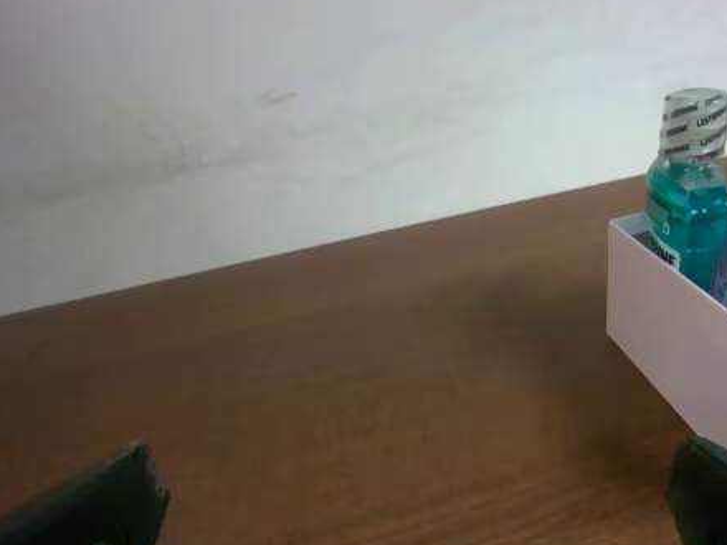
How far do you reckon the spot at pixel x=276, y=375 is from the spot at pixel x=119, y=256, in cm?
About 29.2 centimetres
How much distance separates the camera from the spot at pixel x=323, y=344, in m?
About 0.453 metres
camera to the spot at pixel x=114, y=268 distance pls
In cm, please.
About 62.5 centimetres
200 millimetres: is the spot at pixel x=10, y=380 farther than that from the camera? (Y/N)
Y
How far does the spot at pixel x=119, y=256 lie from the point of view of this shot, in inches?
About 24.4 inches
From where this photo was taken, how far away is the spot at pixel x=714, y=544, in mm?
About 77 millimetres
